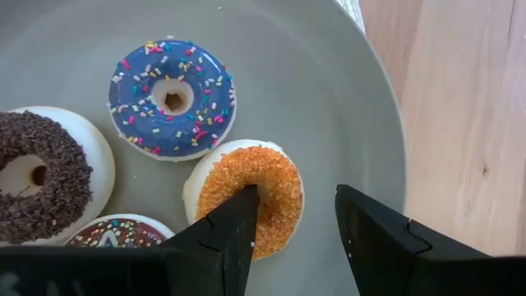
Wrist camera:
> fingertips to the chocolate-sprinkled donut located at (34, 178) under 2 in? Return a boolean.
False
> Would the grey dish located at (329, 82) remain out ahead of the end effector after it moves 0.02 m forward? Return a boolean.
True
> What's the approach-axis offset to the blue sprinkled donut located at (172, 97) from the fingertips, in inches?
Approx. 0.3 in.
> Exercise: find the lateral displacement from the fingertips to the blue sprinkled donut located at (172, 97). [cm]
4.6 cm left.
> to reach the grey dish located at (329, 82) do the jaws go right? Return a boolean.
True
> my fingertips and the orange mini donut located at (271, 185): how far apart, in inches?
Approx. 0.6 in.
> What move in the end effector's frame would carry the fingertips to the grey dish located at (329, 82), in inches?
0.9 in right, 1.7 in up and 1.5 in forward.
